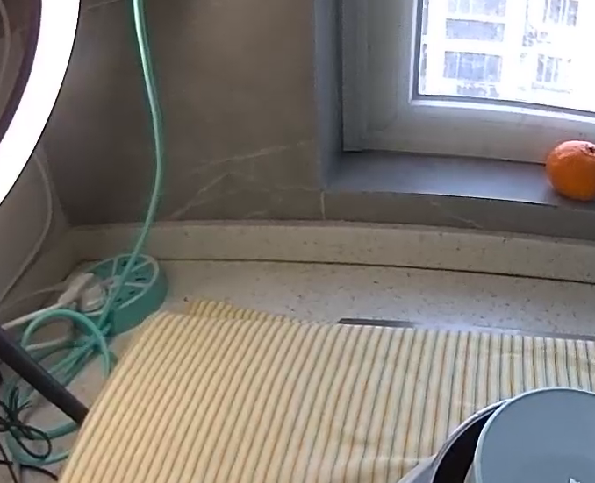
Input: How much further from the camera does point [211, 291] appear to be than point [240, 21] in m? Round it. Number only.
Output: 0.09
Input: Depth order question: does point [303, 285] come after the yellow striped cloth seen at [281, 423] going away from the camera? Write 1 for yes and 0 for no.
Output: 1
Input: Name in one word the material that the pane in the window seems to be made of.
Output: Glass
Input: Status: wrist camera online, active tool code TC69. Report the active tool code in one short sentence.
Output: The active tool code is TC69.
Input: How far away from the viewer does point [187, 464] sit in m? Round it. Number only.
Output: 0.36
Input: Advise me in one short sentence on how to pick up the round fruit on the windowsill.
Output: Grip it gently around its sides so that it doesn't get squashed or roll away.
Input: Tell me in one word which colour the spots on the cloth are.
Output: Striped
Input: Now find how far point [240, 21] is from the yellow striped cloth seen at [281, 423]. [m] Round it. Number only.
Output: 0.38
